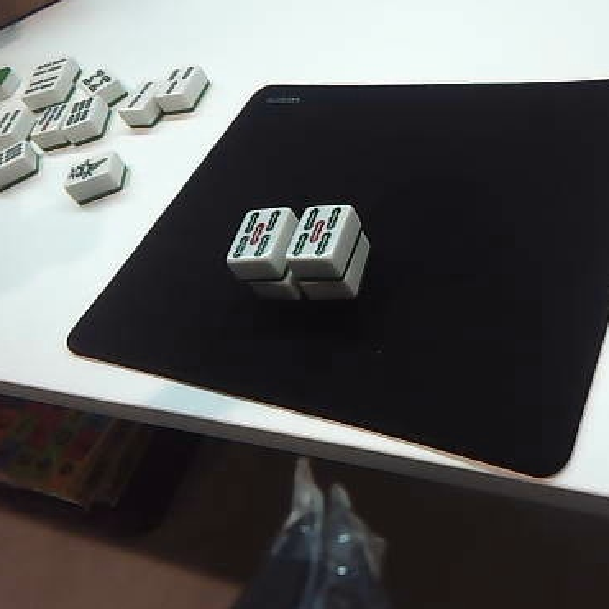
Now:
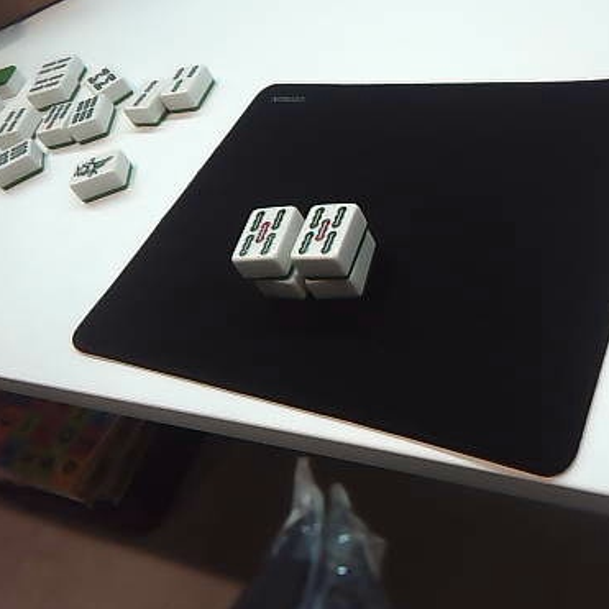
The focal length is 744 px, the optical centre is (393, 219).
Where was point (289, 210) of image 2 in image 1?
[284, 212]
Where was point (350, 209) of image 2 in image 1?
[344, 210]
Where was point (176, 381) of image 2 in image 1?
[170, 383]
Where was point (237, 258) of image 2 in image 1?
[231, 259]
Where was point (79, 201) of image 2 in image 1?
[74, 202]
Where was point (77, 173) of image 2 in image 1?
[72, 174]
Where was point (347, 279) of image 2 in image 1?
[341, 281]
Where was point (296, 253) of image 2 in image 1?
[290, 254]
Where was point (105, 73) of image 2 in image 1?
[100, 74]
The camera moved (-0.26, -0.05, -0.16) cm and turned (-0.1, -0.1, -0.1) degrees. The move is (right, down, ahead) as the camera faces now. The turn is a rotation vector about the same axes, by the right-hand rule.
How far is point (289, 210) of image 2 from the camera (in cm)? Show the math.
Match in image 1: (284, 212)
Lens distortion: small
With the camera's turn undone = (284, 212) rotated by (0.1, 0.1, 0.1) degrees = (285, 211)
Shift in x = 285 - 289 = -4 px, too small to triangulate
Estimated depth ~ 47.8 cm
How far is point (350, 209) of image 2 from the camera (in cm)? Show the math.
Match in image 1: (344, 210)
Lens distortion: small
With the camera's turn undone = (344, 210) rotated by (0.1, 0.1, 0.1) degrees = (345, 209)
Shift in x = 345 - 350 = -5 px, too small to triangulate
Estimated depth ~ 46.0 cm
